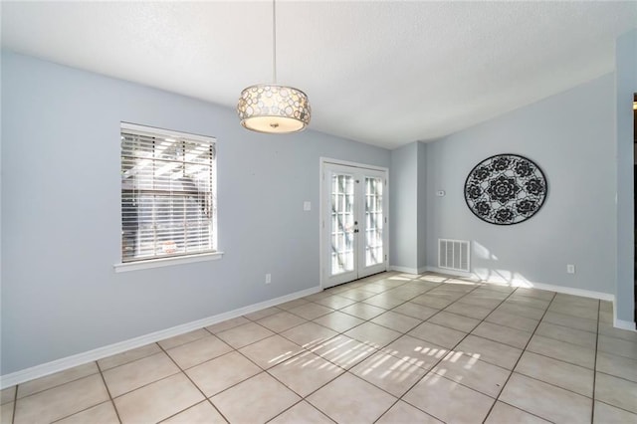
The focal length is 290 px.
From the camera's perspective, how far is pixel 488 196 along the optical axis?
4773 millimetres

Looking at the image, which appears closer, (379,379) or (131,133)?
(379,379)

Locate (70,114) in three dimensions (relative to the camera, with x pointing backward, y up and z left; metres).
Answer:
(-2.32, 0.79, 2.01)

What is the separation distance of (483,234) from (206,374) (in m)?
4.63

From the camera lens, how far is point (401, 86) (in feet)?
10.6

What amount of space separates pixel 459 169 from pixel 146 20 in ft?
16.1

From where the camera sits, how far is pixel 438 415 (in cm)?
178

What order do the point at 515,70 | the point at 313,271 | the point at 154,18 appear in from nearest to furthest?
the point at 154,18, the point at 515,70, the point at 313,271

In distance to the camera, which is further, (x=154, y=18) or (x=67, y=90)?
(x=67, y=90)

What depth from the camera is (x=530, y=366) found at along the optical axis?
7.52ft

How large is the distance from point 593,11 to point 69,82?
14.5ft

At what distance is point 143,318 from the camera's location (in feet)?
8.85

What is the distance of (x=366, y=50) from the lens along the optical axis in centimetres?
251

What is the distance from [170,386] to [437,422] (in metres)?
1.82

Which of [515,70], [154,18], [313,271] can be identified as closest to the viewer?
[154,18]

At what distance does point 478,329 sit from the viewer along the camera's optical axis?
2992 millimetres

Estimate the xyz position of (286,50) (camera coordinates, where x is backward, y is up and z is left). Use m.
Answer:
(-2.39, 1.35, 0.27)

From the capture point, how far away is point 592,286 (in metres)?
3.97

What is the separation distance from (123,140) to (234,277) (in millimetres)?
1777

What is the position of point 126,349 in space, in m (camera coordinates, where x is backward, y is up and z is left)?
(-2.59, -1.25, 1.73)

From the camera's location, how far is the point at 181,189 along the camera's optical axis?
9.70 feet

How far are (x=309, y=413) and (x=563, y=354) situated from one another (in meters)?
2.27
